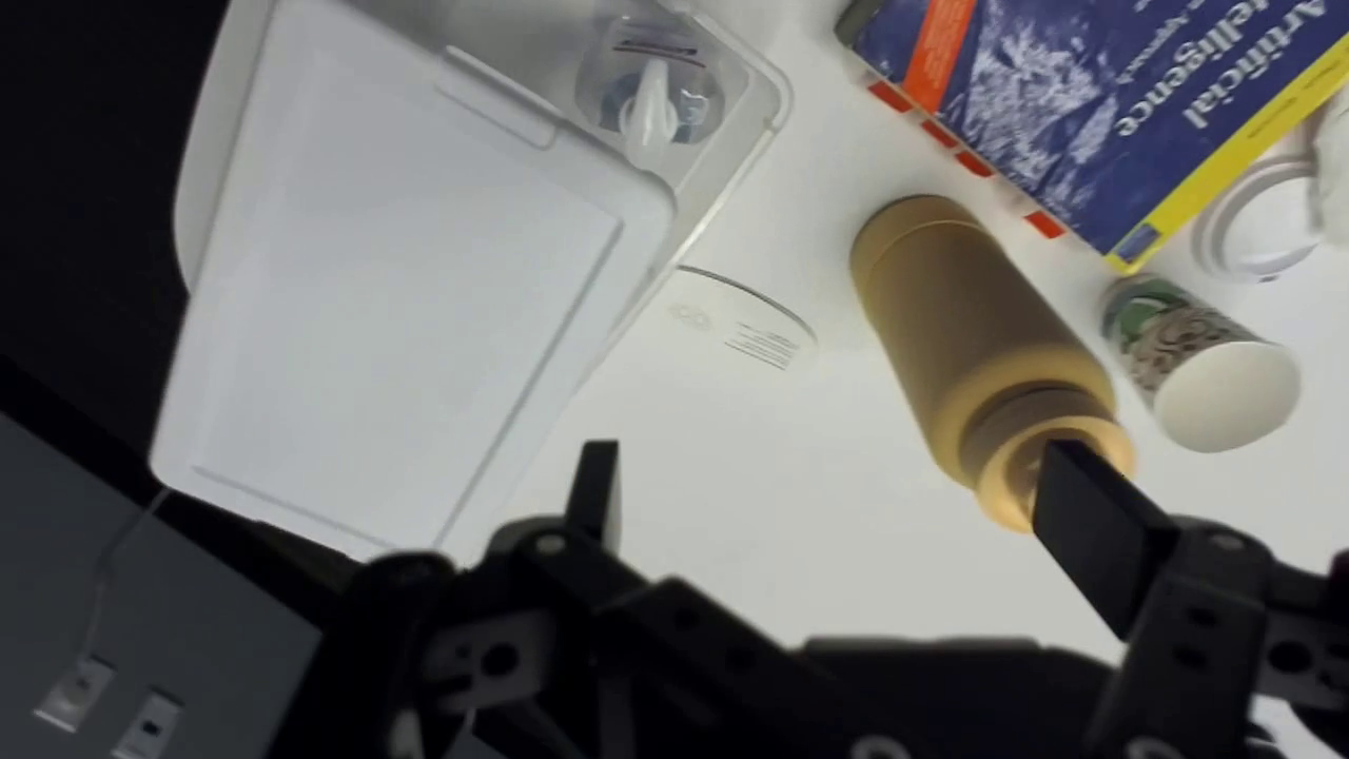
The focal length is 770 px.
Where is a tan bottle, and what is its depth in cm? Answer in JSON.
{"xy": [980, 337], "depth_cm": 37.8}
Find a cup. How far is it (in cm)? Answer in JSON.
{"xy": [1200, 364], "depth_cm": 47.1}
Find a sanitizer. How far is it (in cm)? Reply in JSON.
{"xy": [651, 111], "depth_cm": 33.3}
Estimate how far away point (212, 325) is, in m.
0.408
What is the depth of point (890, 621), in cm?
77.5
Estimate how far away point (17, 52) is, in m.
1.160
